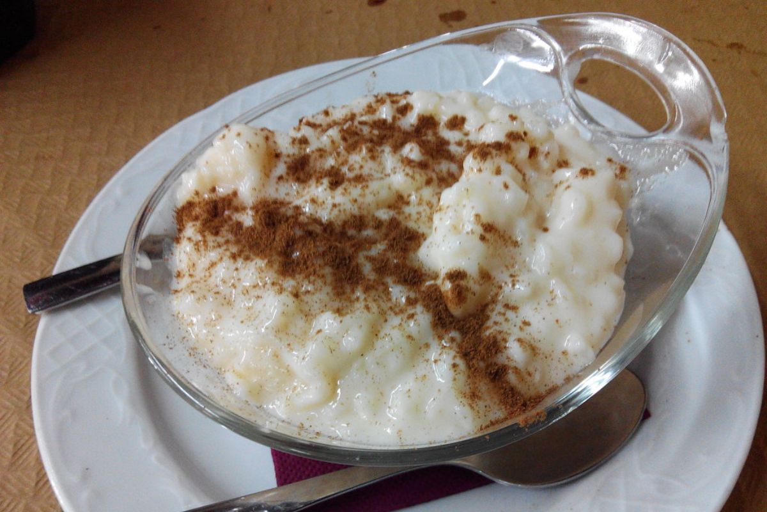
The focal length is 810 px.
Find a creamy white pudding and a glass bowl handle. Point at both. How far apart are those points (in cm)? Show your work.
Creamy white pudding: at (399, 263), depth: about 18.8 cm
Glass bowl handle: at (649, 64), depth: about 21.5 cm
Difference across the image: about 8.5 cm
Depth difference = 21.5 - 18.8 = 2.7 cm
Distance = sqrt(difference across the image^2 + depth difference^2) = sqrt(8.5^2 + 2.7^2) = 8.9 cm
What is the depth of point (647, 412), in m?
0.186
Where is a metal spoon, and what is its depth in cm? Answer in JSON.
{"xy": [85, 278], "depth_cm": 21.4}
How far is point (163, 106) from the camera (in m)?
0.289
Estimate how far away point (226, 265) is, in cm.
18.8
